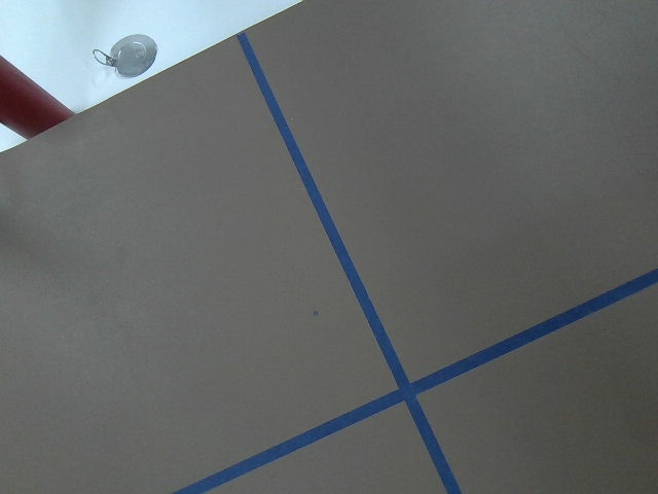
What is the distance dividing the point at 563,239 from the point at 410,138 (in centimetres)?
16.1

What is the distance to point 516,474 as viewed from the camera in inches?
14.39

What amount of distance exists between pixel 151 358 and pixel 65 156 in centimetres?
24.1

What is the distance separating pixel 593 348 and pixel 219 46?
0.459m

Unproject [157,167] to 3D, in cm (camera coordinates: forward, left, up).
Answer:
(48.4, 17.4, 8.3)

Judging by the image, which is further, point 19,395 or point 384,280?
point 19,395

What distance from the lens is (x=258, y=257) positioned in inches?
17.43

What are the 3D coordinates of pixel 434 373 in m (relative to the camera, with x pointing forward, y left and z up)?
(0.393, -0.087, -0.102)

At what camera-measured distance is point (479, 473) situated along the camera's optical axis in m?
0.370

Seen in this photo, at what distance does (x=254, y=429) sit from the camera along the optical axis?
0.406 m

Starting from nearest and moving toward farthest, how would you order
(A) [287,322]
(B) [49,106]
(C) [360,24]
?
(A) [287,322] → (C) [360,24] → (B) [49,106]

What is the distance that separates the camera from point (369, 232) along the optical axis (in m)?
0.431

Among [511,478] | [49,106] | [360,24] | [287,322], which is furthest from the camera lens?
[49,106]

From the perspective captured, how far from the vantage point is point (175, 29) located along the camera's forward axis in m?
0.618

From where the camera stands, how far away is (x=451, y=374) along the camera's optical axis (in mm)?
391

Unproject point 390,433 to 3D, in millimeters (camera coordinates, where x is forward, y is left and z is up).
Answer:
(388, -50, -150)

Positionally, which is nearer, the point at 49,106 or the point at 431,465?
the point at 431,465

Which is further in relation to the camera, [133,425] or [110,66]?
[110,66]

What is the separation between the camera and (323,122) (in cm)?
46.5

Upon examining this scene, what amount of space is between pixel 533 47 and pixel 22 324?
559 mm

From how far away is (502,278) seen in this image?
40.3cm

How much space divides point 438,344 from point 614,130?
0.799 feet

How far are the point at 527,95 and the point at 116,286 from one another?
42.6 cm
